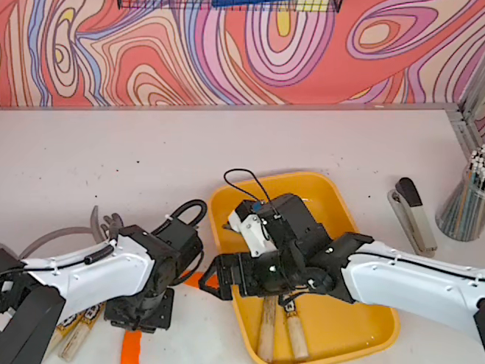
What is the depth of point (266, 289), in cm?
79.0
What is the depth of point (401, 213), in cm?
104.1
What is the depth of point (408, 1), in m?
1.073
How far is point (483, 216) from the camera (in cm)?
96.7
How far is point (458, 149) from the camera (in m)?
1.162
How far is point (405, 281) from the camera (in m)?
0.571
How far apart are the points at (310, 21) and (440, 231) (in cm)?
48.6
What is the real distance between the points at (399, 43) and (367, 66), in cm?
8.0
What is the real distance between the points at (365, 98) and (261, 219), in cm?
65.9
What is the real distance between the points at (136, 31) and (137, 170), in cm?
28.8
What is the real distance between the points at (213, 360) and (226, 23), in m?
0.651
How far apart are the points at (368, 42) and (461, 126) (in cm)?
30.6
